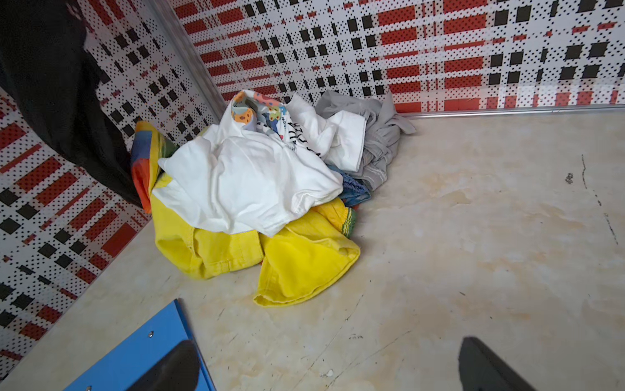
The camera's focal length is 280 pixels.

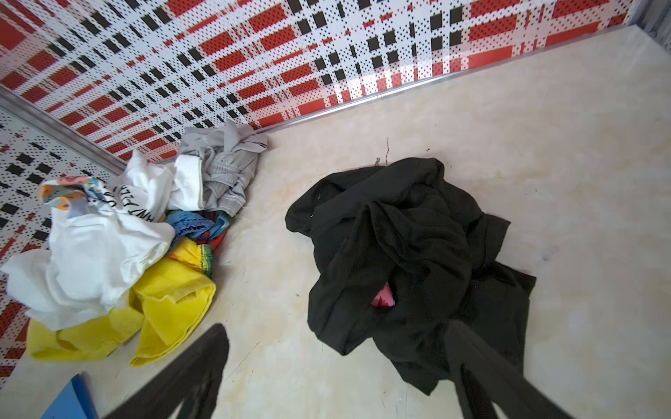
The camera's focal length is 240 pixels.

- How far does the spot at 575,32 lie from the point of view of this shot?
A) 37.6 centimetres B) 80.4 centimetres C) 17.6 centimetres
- A
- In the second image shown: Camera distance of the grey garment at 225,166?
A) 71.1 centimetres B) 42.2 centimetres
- B
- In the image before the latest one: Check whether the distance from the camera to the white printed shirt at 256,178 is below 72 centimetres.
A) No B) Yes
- B
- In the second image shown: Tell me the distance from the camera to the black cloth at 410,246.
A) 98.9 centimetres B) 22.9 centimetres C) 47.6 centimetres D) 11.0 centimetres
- B
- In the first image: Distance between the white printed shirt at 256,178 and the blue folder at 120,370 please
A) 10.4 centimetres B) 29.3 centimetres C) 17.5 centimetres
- B
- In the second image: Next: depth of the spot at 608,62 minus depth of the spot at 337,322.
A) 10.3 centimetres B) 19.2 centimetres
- A
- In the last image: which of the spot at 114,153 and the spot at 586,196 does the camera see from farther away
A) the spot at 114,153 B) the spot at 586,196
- A
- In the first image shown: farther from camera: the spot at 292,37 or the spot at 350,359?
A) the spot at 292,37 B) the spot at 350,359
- A
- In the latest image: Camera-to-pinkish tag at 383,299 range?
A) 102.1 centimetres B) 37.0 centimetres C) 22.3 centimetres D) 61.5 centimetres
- C
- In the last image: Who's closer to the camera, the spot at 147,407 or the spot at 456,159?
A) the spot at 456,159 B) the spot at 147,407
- B
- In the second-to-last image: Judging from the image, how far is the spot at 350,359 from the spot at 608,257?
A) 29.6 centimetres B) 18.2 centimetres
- A
